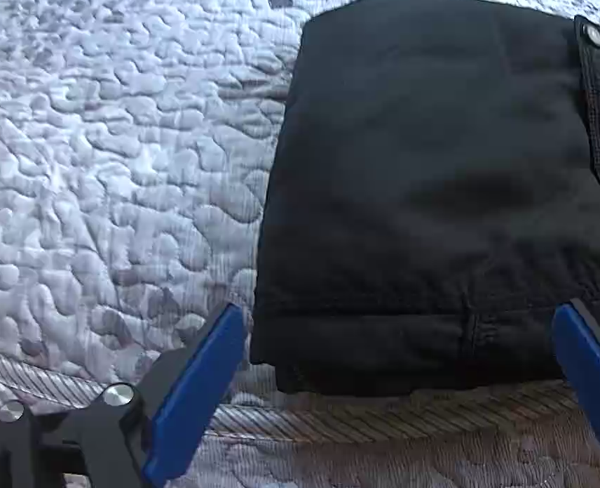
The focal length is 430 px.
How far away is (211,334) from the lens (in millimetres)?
111

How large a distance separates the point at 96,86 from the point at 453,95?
0.276m

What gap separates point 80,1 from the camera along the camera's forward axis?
14.70 inches

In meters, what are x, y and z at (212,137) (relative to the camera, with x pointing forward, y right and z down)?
(0.281, -0.061, -0.069)

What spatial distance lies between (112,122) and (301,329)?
0.724 feet

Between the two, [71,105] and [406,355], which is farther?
[71,105]

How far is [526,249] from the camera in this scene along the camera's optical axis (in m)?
0.166

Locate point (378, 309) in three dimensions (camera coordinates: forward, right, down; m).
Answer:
(0.165, 0.030, 0.026)

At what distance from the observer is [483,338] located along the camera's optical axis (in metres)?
0.157

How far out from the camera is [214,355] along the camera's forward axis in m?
0.109

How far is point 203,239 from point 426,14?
18.8 centimetres

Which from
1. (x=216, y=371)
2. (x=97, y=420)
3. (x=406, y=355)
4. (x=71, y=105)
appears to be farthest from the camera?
(x=71, y=105)

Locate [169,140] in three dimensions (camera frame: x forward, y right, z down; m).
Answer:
(0.280, -0.091, -0.067)

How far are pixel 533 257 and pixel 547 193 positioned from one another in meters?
0.035

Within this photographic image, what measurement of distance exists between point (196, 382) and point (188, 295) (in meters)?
0.137

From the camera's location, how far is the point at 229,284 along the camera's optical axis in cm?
23.3

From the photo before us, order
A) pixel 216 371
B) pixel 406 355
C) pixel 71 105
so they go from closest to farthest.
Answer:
pixel 216 371 < pixel 406 355 < pixel 71 105

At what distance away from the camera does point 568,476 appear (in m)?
0.185

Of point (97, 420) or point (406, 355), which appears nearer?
point (97, 420)

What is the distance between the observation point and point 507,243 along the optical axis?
0.168 meters

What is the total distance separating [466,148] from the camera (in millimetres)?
186

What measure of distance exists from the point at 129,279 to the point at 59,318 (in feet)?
0.170
